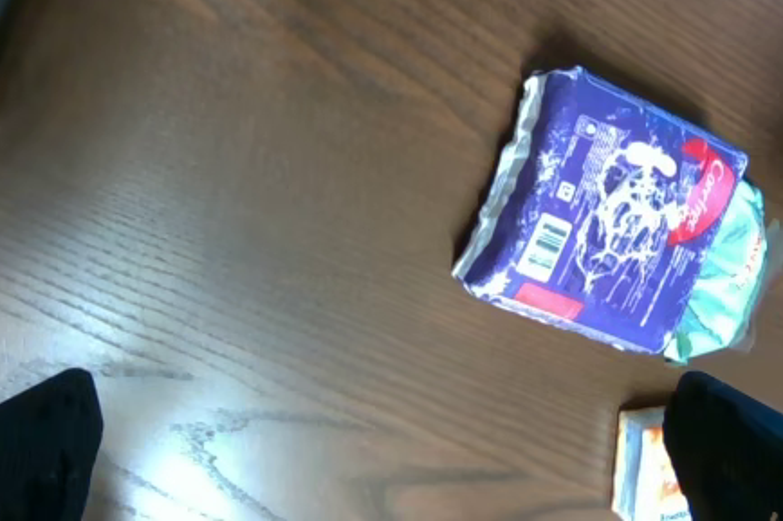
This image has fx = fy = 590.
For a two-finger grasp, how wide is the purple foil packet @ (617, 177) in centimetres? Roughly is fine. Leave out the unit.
12

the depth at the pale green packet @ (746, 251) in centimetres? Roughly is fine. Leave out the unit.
35

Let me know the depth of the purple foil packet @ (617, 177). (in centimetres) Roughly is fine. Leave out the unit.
30

